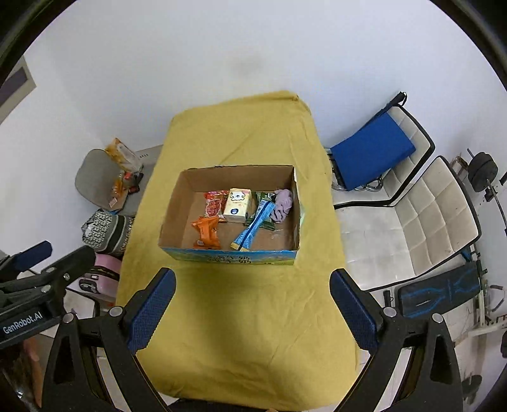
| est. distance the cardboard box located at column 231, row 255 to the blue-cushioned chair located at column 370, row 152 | 34.3 inches. |
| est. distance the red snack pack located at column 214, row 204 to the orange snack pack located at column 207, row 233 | 4.3 inches. |
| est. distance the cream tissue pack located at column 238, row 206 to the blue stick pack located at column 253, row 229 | 4.6 inches. |
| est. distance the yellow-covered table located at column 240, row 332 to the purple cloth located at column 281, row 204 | 13.7 inches. |
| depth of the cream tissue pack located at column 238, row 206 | 21.7 inches. |
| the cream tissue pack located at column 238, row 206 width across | 2.7 inches. |
